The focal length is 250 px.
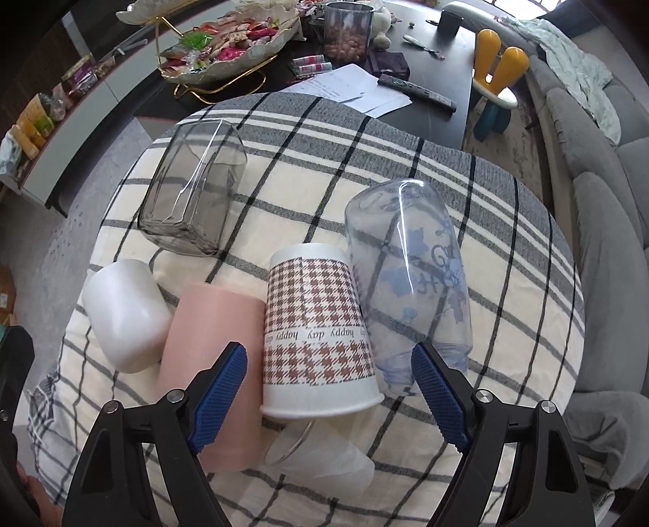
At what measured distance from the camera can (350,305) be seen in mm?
133

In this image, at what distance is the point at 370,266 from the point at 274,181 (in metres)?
0.126

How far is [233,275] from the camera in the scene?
7.29 inches

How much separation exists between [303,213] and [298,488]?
227 mm

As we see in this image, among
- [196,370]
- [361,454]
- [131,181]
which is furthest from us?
[131,181]

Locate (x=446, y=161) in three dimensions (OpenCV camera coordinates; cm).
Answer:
(12.1, -12.0, 21.3)

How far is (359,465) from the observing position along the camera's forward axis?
0.128 m

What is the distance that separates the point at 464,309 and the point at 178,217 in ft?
0.574

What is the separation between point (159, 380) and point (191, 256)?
0.105 m

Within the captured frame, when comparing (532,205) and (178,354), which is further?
(532,205)

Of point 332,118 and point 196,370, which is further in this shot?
point 332,118

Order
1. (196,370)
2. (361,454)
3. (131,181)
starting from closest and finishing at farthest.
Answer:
(196,370) → (361,454) → (131,181)

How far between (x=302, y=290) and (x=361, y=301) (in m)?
0.034

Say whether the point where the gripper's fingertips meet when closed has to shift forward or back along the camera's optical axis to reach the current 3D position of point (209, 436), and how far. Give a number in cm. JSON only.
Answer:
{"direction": "back", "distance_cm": 6.5}

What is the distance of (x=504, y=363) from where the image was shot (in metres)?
0.172

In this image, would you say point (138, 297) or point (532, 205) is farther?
point (532, 205)

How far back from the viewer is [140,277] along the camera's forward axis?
5.46 inches

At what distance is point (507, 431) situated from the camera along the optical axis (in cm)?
5.2

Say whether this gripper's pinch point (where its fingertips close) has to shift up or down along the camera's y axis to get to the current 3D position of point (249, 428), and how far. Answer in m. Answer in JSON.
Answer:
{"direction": "down", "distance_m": 0.046}

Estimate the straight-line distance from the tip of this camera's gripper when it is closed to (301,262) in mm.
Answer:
48

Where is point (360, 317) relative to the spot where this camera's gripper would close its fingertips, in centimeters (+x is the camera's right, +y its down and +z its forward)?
(1.7, -1.5, 0.7)

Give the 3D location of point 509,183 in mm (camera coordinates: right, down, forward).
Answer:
(205, -109, 212)

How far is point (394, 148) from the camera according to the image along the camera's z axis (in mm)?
214

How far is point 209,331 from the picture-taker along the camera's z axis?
0.388 ft

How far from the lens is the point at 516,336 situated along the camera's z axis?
0.582 feet

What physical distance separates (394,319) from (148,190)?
7.12 inches

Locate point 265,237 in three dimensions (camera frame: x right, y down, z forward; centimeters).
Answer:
(-5.0, -3.3, 19.2)
